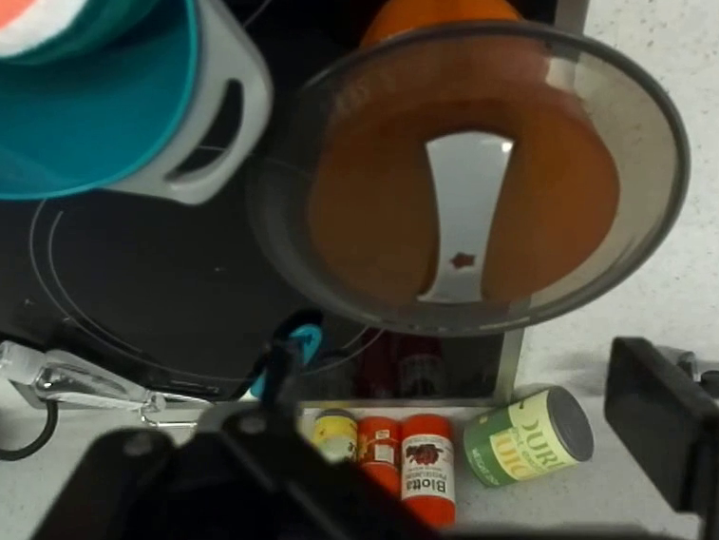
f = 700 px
What distance separates the surface at x=98, y=129 from the surface at x=522, y=367 in inches?
11.0 in
What distance separates the surface at x=346, y=232 from the surface at x=579, y=12 in inches?
4.3 in
What distance separates the surface at x=710, y=443 from the surface at x=210, y=457 in inches?
3.2 in
What's the depth to the surface at x=259, y=345 in inches?
14.9 in
i need the depth for the surface at x=579, y=12
In inches, please.
8.8 in
